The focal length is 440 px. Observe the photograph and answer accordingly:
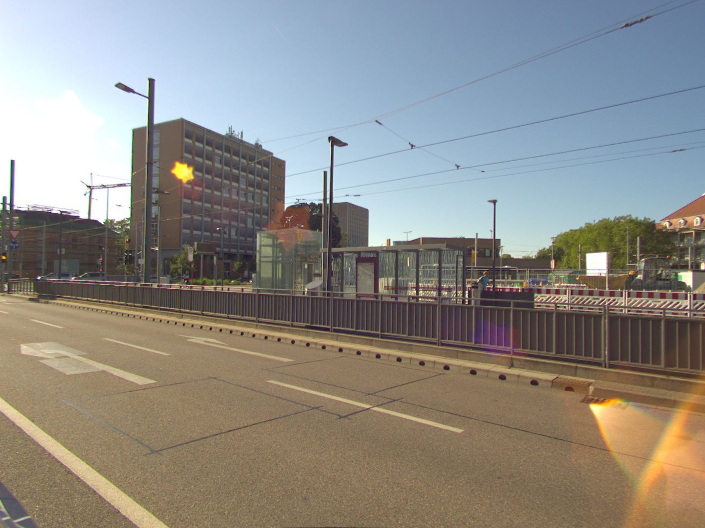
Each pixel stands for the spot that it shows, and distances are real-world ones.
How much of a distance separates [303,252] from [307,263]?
1.64 meters

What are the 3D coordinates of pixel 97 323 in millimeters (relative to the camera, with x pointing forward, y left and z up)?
(14743, 8760, -1972)

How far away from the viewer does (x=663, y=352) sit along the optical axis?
6470 millimetres

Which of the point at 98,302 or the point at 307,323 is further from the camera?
the point at 98,302

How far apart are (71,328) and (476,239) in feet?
166

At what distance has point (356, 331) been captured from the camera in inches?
393

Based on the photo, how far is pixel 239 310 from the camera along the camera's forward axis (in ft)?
41.9

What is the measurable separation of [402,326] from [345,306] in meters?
1.60

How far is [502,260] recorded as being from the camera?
232 ft

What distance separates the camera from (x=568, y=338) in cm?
721

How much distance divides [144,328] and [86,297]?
8862mm

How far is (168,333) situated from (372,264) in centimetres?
1227

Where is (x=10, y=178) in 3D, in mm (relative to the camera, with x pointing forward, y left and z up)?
(29572, 23748, 5787)

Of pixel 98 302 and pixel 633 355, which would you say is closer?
pixel 633 355

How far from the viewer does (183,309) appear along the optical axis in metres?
14.7

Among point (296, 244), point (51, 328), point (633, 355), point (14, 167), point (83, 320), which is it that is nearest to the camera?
point (633, 355)

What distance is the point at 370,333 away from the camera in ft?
31.9

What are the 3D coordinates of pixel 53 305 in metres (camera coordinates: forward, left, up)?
(21.52, 15.01, -2.04)

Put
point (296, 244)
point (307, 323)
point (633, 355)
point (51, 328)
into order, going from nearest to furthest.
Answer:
point (633, 355) → point (307, 323) → point (51, 328) → point (296, 244)

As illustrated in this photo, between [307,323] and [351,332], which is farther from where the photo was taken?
[307,323]

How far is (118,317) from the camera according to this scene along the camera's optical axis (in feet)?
54.5

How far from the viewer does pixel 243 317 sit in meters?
12.5

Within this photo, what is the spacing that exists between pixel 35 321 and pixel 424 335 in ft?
43.7
